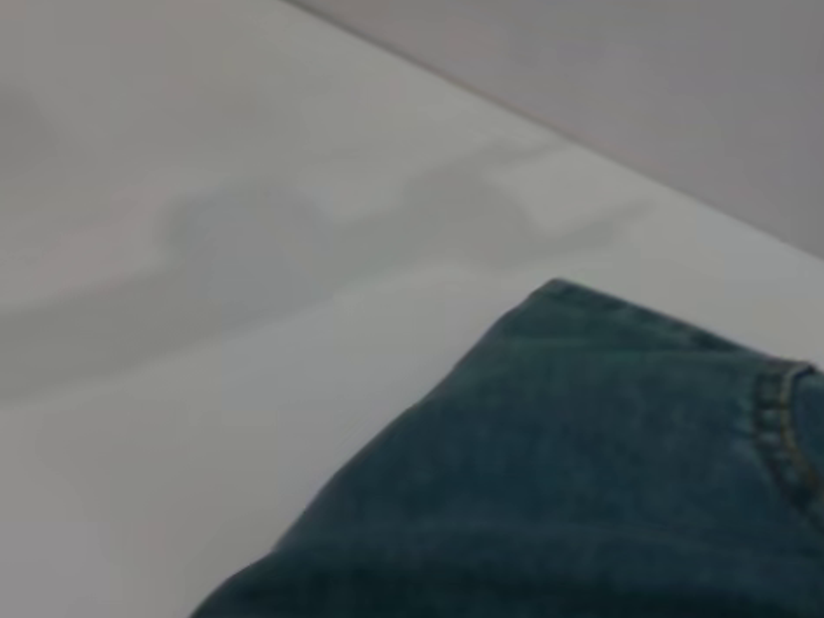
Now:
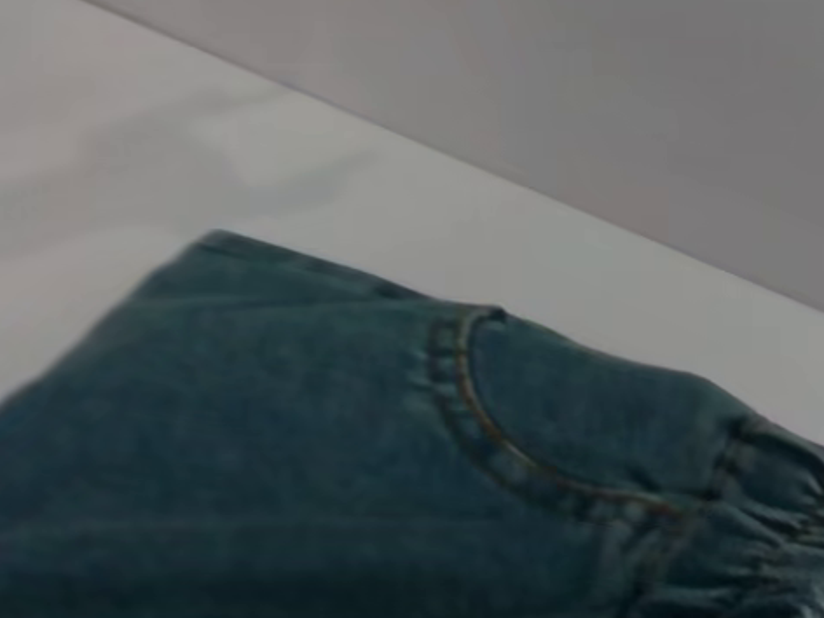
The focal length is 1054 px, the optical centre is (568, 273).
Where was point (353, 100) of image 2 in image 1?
[642, 162]
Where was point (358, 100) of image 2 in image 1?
[647, 162]
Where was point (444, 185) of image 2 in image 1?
[725, 244]
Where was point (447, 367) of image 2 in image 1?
[771, 418]
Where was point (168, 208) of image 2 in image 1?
[490, 253]
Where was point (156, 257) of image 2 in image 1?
[483, 296]
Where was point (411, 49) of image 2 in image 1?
[703, 121]
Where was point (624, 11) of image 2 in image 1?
out of view
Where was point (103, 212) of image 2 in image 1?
[437, 254]
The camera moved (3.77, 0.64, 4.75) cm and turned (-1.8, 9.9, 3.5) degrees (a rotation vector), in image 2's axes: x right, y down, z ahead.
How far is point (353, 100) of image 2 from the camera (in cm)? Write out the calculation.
Match in image 1: (642, 162)
Lens distortion: small
Corrected for the turn = (642, 162) rotated by (1.8, -9.9, -3.5) degrees = (451, 129)
Disparity in x = 451 - 353 = 98 px
Pixels from centre = 451 - 568 = -117 px
Depth = (focal length · move right - pixels from centre · move ahead) / disparity = (1054 · 3.77 - (-117) · 4.75) / 98 = (3973.58 - (-555.75)) / 98 = 4529.33 / 98 = 46.2 cm
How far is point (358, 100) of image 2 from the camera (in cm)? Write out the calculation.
Match in image 1: (647, 162)
Lens distortion: small
Corrected for the turn = (647, 162) rotated by (1.8, -9.9, -3.5) degrees = (456, 129)
Disparity in x = 456 - 358 = 98 px
Pixels from centre = 456 - 568 = -112 px
Depth = (focal length · move right - pixels from centre · move ahead) / disparity = (1054 · 3.77 - (-112) · 4.75) / 98 = (3973.58 - (-532)) / 98 = 4505.58 / 98 = 46.0 cm
